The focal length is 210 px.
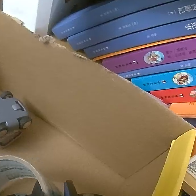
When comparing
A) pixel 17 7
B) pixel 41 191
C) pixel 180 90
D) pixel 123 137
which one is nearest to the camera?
pixel 41 191

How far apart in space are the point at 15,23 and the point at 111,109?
0.11 meters

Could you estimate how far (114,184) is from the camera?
0.22 m

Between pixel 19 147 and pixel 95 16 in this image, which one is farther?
pixel 95 16

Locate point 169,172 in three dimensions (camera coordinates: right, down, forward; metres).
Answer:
(0.049, 0.047, 0.130)

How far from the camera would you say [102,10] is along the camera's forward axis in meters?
0.23

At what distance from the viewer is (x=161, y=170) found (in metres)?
0.15

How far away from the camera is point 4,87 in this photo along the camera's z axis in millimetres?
231

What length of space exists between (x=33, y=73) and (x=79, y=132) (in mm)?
75

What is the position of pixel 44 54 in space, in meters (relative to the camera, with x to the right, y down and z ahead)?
(-0.043, -0.037, 0.169)

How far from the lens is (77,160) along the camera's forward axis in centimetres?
22.4

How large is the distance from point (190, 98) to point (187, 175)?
0.09 meters

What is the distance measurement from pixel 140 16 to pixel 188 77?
0.08 m

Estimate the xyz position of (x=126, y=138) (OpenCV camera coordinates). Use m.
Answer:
(0.025, 0.035, 0.185)

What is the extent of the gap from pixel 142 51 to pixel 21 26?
13.0 cm

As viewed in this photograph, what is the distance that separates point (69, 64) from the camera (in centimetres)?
16.5

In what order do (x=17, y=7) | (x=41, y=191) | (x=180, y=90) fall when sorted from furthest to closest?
(x=180, y=90)
(x=17, y=7)
(x=41, y=191)

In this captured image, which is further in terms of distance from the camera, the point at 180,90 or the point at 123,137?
the point at 180,90

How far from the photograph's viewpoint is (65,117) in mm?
211

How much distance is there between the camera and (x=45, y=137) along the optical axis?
226 mm

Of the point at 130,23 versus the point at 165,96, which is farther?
the point at 165,96

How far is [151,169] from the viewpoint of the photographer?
6.77 inches

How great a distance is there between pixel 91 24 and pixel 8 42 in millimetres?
104
